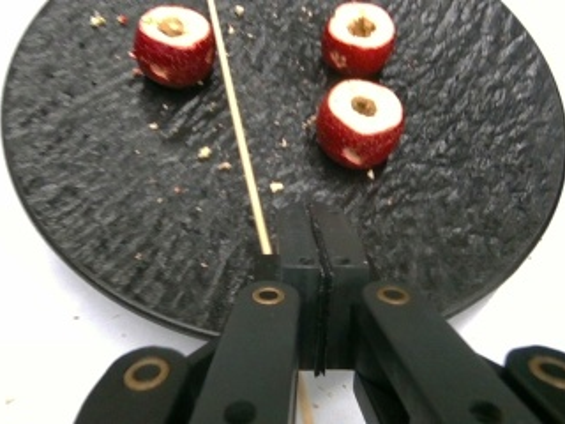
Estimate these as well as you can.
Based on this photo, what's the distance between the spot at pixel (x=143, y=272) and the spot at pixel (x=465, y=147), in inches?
Somewhere around 4.8 in.
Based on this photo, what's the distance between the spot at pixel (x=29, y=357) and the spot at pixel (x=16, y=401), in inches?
Somewhere around 0.5 in.
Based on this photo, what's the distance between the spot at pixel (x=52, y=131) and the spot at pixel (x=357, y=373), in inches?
Somewhere around 4.9 in.
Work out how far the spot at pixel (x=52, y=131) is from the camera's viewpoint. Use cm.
Around 12.9 cm.
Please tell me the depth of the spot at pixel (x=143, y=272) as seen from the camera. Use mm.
It's roughly 109 mm from the lens.
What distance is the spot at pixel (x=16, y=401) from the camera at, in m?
0.110 m or so.
